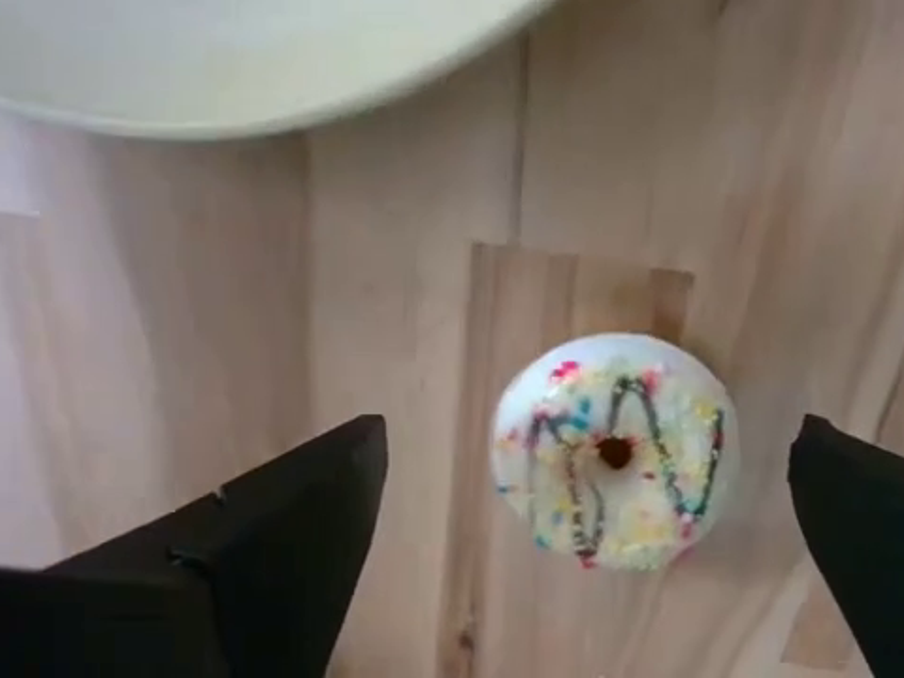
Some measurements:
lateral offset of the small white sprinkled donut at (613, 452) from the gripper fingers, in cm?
right 0.3 cm
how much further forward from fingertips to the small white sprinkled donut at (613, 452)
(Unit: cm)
0.6 cm
